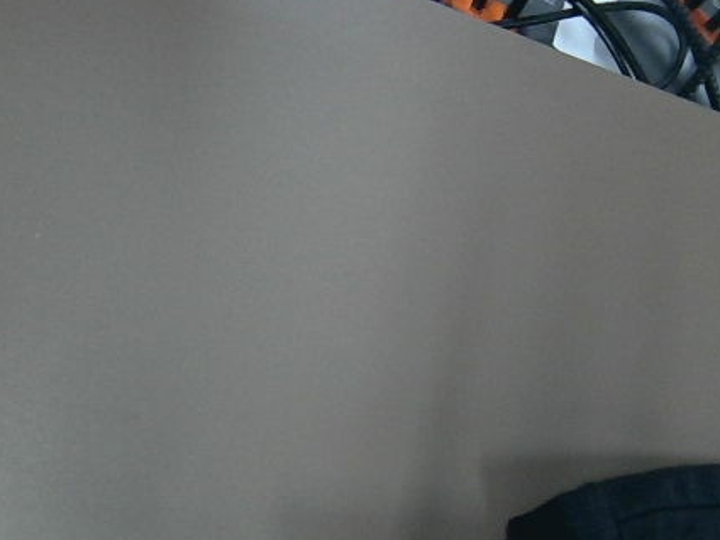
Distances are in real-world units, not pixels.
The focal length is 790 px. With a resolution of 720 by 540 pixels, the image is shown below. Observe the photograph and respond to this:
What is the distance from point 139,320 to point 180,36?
0.338 feet

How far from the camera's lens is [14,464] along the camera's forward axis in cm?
22.1

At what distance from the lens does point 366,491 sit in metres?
0.244

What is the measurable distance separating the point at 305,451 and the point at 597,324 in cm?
11.5

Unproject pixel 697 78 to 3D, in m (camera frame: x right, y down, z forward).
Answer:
(0.140, -0.080, 0.335)

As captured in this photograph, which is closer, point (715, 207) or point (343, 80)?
point (343, 80)

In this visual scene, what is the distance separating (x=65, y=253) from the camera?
244 mm

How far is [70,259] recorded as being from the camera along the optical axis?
0.800ft

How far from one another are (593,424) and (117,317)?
16.2 centimetres

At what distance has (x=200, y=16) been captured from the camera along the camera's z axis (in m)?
0.282

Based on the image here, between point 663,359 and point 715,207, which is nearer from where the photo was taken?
point 663,359

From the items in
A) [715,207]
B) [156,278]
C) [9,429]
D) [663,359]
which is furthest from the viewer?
[715,207]

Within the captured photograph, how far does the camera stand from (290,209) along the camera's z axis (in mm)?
268

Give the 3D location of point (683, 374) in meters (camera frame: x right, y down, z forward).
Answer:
(0.117, 0.038, 0.285)

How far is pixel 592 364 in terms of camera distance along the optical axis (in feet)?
0.909

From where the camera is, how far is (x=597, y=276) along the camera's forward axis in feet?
0.947

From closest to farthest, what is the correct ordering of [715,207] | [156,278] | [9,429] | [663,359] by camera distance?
[9,429] → [156,278] → [663,359] → [715,207]

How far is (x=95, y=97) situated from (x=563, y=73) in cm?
17.5

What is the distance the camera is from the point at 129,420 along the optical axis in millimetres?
233

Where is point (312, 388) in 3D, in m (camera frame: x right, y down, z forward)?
(-0.015, 0.038, 0.250)

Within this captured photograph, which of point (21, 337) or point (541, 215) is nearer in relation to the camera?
point (21, 337)

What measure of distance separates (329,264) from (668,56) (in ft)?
0.713

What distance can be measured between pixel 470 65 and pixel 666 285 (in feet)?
0.363
